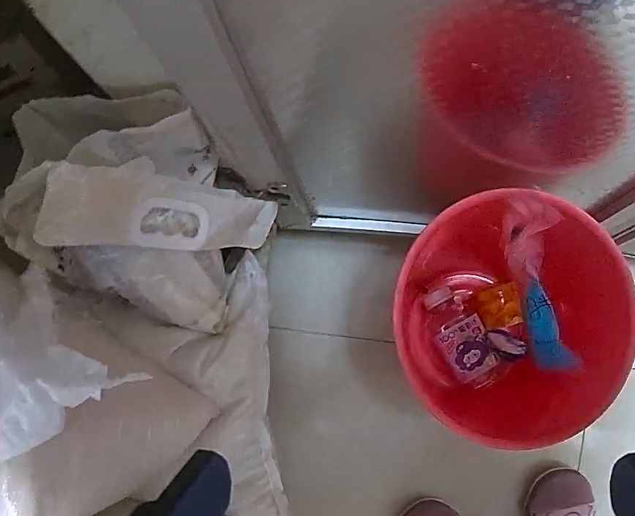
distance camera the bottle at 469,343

Its depth is about 420mm.

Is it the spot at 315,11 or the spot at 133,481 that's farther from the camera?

The spot at 133,481.

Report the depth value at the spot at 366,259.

I'd say 548mm.

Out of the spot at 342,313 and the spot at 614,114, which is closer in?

the spot at 614,114

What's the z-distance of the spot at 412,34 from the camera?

About 206mm.

